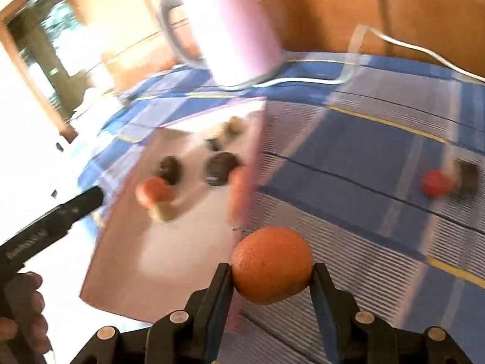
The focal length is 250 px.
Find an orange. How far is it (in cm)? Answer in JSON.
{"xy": [270, 261], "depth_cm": 10.5}
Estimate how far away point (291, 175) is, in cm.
25.5
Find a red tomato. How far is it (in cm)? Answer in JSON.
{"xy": [153, 191], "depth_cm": 25.7}
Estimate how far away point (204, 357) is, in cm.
6.2
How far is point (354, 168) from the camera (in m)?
0.24
